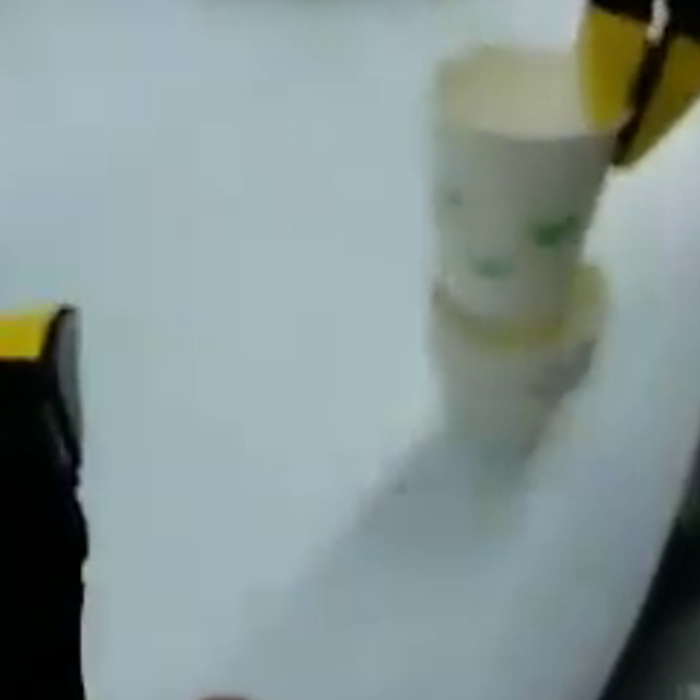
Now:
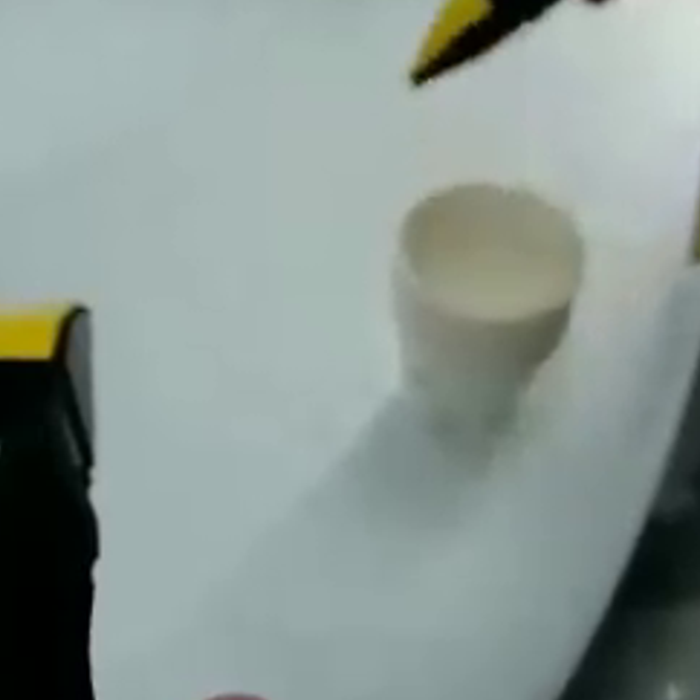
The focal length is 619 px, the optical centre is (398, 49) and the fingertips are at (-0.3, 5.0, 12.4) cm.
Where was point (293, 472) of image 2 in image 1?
[320, 511]
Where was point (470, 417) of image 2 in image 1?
[502, 447]
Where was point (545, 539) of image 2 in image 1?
[578, 559]
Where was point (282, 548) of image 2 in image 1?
[318, 584]
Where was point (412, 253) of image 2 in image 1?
[438, 287]
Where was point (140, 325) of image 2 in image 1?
[148, 352]
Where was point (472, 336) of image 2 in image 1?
[504, 367]
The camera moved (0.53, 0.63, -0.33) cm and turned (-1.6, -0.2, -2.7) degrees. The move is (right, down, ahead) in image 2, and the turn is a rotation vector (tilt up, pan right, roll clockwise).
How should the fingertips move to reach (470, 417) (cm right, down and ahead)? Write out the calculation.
In image 1: (502, 447)
Lens distortion: too large to triangulate
Depth by eye: about 25.7 cm
Right of the camera: about 3.4 cm
Down from the camera: about 17.7 cm
Offset = (right, down, depth) - fingertips = (3.4, 17.7, 25.7) - (-0.3, 5.0, 12.4) = (3.7, 12.7, 13.3) cm
Between the fingers? no
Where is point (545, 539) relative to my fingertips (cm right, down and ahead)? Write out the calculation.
In image 1: (578, 559)
Lens distortion: too large to triangulate
Depth by eye: about 20.0 cm
Right of the camera: about 6.3 cm
Down from the camera: about 21.3 cm
Offset = (right, down, depth) - fingertips = (6.3, 21.3, 20.0) - (-0.3, 5.0, 12.4) = (6.6, 16.3, 7.6) cm
Between the fingers? no
